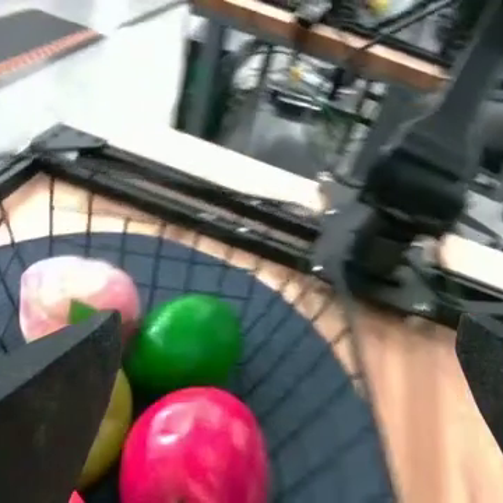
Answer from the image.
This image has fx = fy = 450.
Suppose the yellow-green fruit near <118, 419> is centered in the frame; which way should the camera turn to center the red fruit near <194, 460> instead, left or right?

Right.

Cutting a strip off one side of this photo to lose the red fruit near <194, 460> but keep the yellow-green fruit near <118, 419>, which side should I cut, right or left?

Right.

